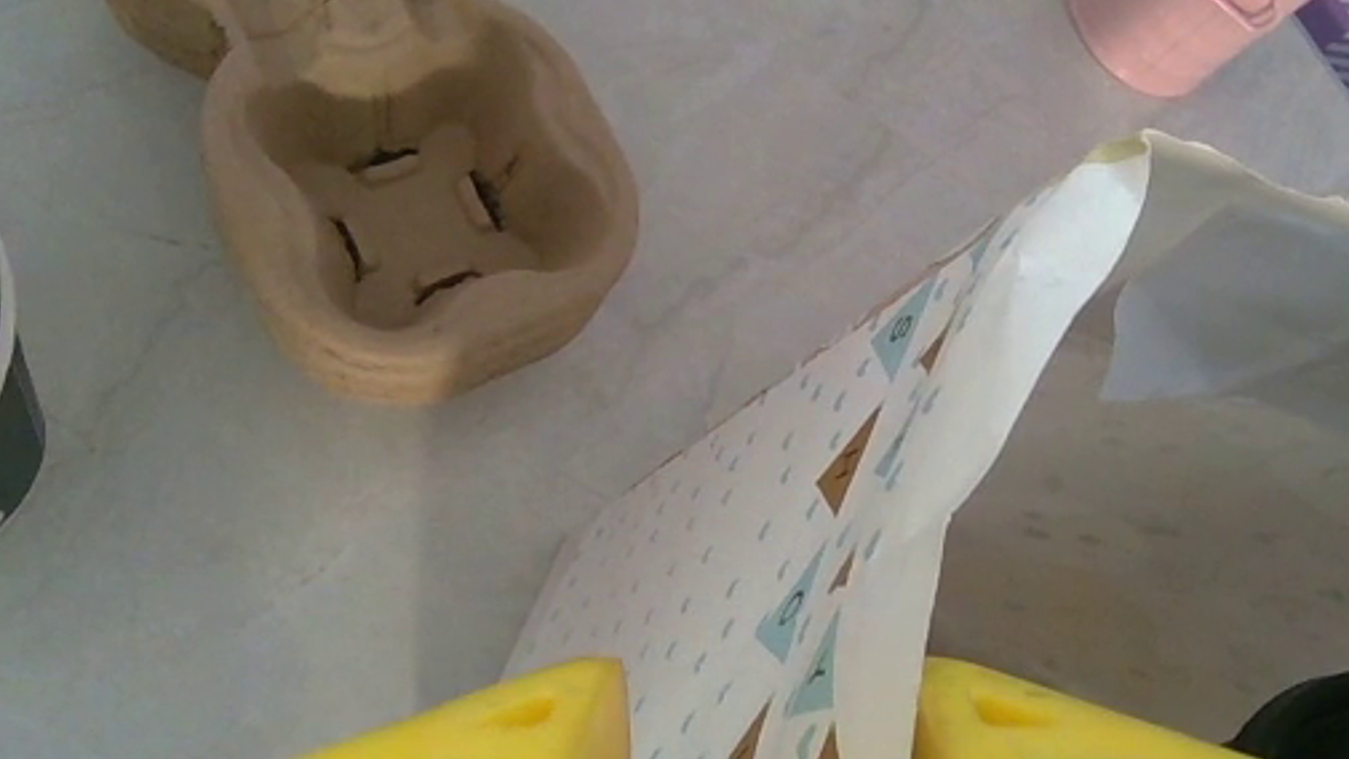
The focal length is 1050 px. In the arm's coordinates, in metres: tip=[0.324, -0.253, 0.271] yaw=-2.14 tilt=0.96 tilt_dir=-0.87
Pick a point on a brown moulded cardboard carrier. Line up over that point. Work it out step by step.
Brown moulded cardboard carrier: at (418, 175)
Where the gripper would land: (765, 716)
Error right in the picture ≈ -0.029 m
Error up in the picture ≈ 0.174 m
Picture right, in the arm's axes = (cos(yaw), sin(yaw)) = (cos(-2.14), sin(-2.14)) = (-0.539, -0.842)
Picture up, in the arm's axes = (-sin(yaw), cos(yaw)) = (0.842, -0.539)
Move = error right × picture right + error up × picture up = -0.029 × (-0.539, -0.842) + 0.174 × (0.842, -0.539) = (0.162, -0.069) m
New position = tip + move = (0.324, -0.253) + (0.162, -0.069) = (0.486, -0.322) m
Length of the move = √(0.162² + (-0.069)²) = 0.176 m
Already lined up (within 0.02 m)? 0.176 ≥ 0.02, so no
